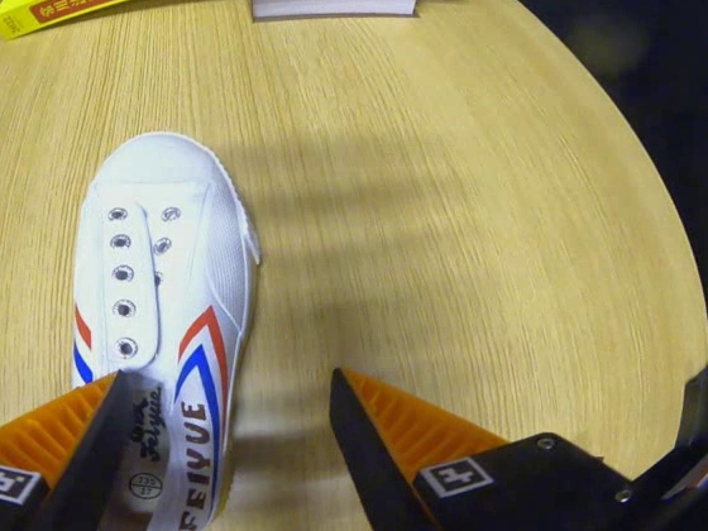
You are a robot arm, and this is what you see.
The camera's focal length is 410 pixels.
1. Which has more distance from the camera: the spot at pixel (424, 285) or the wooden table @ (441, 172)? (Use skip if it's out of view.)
The wooden table @ (441, 172).
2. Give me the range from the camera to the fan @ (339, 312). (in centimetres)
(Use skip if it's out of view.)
skip
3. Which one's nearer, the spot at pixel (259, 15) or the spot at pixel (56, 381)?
The spot at pixel (56, 381).
